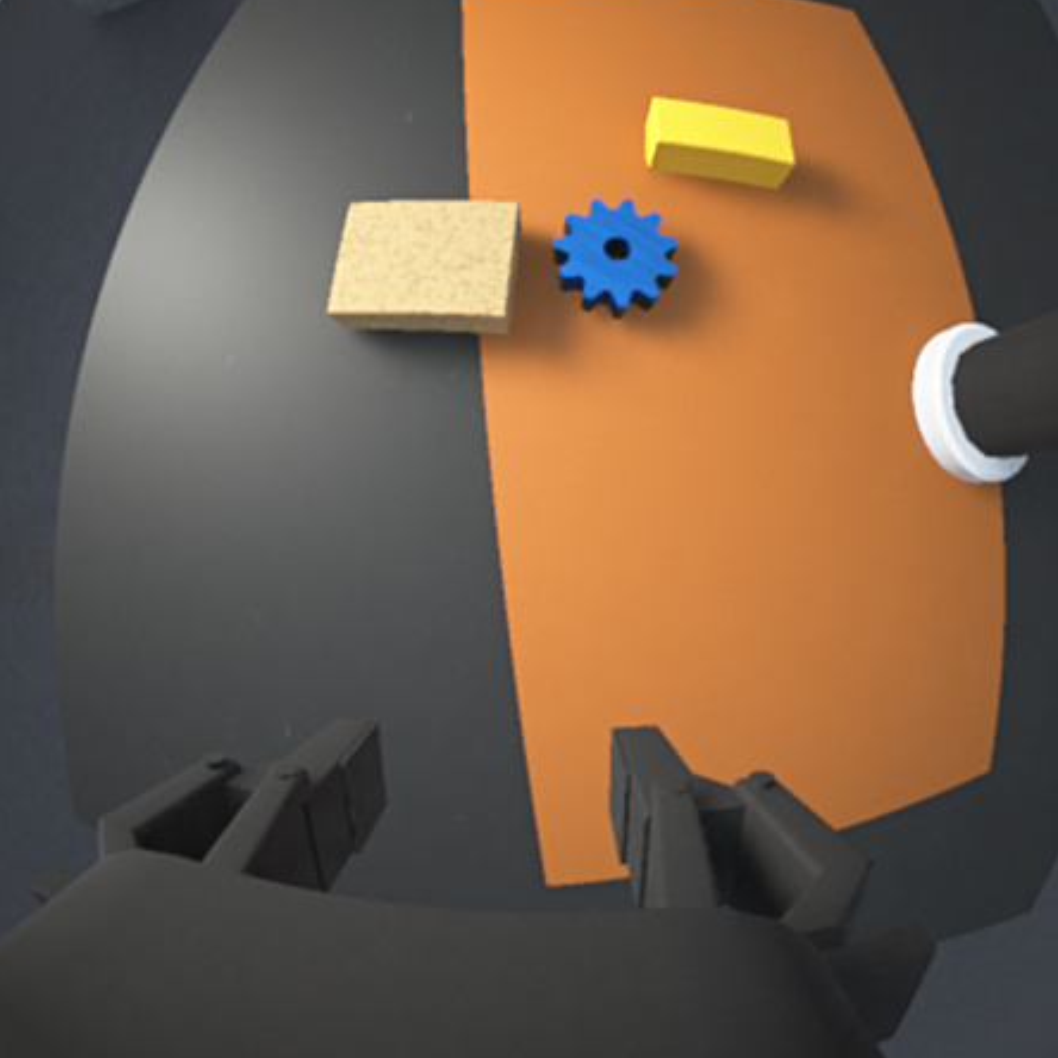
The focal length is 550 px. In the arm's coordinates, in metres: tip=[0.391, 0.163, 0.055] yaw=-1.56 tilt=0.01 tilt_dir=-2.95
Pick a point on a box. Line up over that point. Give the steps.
Box: at (427, 265)
Where the gripper would land: (522, 634)
Gap right in the picture ~ -0.042 m
Gap up in the picture ~ 0.165 m
Picture right, in the arm's axes = (cos(yaw), sin(yaw)) = (cos(-1.56), sin(-1.56)) = (0.011, -1.000)
Picture up, in the arm's axes = (-sin(yaw), cos(yaw)) = (1.000, 0.011)
Move = gap right * picture right + gap up * picture up = -0.042 * (0.011, -1.000) + 0.165 * (1.000, 0.011) = (0.165, 0.044) m
Target = tip + move = (0.391, 0.163) + (0.165, 0.044) = (0.556, 0.207) m
Length of the move = sqrt(0.165**2 + 0.044**2) = 0.171 m
Lined up before moving (within 0.02 m)? 0.171 >= 0.02, so no
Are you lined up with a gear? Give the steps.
Gear: at (620, 241)
Where the gripper would land: (522, 634)
Gap right in the picture ~ 0.045 m
Gap up in the picture ~ 0.184 m
Picture right, in the arm's axes = (cos(yaw), sin(yaw)) = (cos(-1.56), sin(-1.56)) = (0.011, -1.000)
Picture up, in the arm's axes = (-sin(yaw), cos(yaw)) = (1.000, 0.011)
Move = gap right * picture right + gap up * picture up = 0.045 * (0.011, -1.000) + 0.184 * (1.000, 0.011) = (0.184, -0.043) m
Target = tip + move = (0.391, 0.163) + (0.184, -0.043) = (0.575, 0.120) m
Length of the move = sqrt(0.184**2 + (-0.043)**2) = 0.189 m
Lined up (within 0.02 m)? 0.189 >= 0.02, so no
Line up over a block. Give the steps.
Block: at (718, 144)
Where the gripper would land: (522, 634)
Gap right in the picture ~ 0.095 m
Gap up in the picture ~ 0.238 m
Picture right, in the arm's axes = (cos(yaw), sin(yaw)) = (cos(-1.56), sin(-1.56)) = (0.011, -1.000)
Picture up, in the arm's axes = (-sin(yaw), cos(yaw)) = (1.000, 0.011)
Move = gap right * picture right + gap up * picture up = 0.095 * (0.011, -1.000) + 0.238 * (1.000, 0.011) = (0.239, -0.092) m
Target = tip + move = (0.391, 0.163) + (0.239, -0.092) = (0.630, 0.071) m
Length of the move = sqrt(0.239**2 + (-0.092)**2) = 0.256 m
Lined up before moving (within 0.02 m)? 0.256 >= 0.02, so no
